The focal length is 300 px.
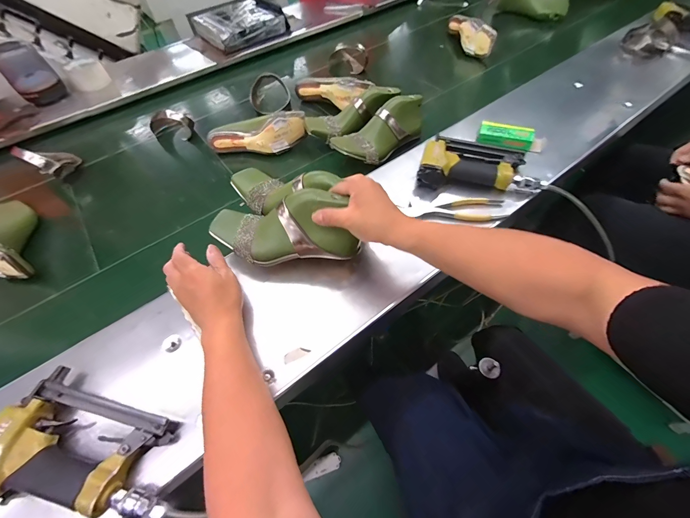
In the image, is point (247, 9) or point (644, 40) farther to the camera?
point (247, 9)

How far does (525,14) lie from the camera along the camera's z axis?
3.609ft

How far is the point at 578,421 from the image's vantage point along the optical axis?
50.3cm

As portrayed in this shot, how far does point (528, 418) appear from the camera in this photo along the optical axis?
1.735 ft

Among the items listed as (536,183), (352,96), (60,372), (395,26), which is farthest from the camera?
(395,26)

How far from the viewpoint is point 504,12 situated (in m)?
1.13

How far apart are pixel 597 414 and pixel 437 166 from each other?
51.5 cm

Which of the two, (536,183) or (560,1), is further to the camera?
(560,1)

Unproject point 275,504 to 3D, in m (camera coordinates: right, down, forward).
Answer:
(-0.061, 0.215, 0.262)

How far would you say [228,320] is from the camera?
394mm

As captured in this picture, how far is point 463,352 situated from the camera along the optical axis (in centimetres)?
107.3

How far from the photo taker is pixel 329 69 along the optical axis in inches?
36.83

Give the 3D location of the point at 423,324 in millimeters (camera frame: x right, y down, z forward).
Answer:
(321, 267, 1217)

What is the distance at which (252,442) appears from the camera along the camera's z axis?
29.8cm

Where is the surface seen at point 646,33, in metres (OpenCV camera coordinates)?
(0.834, -0.622, 0.823)

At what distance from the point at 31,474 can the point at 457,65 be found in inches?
53.05

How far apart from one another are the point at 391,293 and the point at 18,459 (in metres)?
0.52

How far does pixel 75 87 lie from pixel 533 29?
1541 mm

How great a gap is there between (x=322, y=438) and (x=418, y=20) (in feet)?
5.48

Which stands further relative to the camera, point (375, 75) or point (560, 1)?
point (375, 75)

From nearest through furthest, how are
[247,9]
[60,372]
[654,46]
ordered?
[60,372], [654,46], [247,9]

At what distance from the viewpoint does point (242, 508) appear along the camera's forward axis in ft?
0.82

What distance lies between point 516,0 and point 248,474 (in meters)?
1.58
